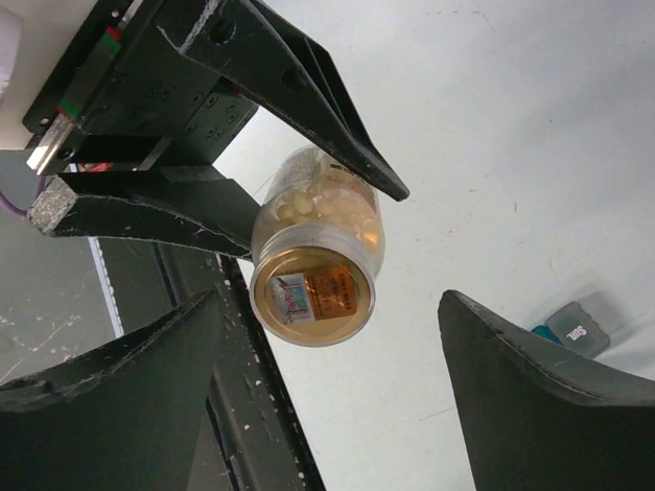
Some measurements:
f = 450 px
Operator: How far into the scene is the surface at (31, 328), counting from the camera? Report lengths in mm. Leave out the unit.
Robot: 469
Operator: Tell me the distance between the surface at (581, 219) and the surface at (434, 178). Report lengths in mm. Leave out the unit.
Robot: 123
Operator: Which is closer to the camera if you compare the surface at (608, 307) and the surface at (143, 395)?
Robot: surface at (143, 395)
